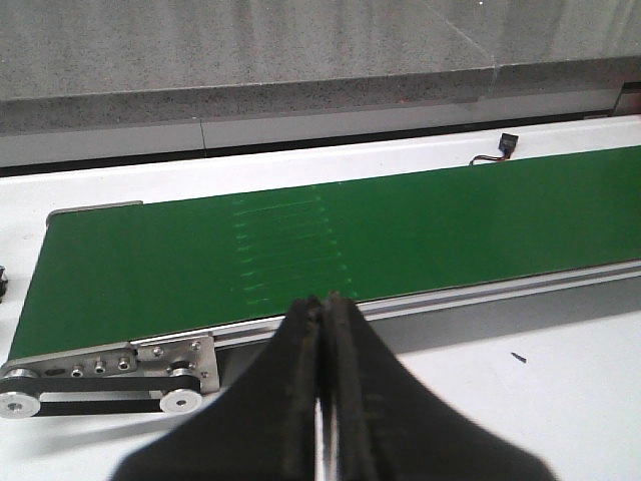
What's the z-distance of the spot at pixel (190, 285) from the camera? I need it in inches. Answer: Depth: 14.4 inches.
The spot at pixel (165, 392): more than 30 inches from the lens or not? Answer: no
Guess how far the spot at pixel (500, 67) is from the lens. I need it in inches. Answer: That's 24.7 inches.
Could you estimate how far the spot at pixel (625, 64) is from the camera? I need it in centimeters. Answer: About 66.4 centimeters from the camera.
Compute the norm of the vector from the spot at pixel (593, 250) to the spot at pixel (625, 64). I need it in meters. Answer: The distance is about 0.397 meters.
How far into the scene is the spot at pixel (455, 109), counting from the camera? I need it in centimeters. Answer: Depth: 66.9 centimeters.
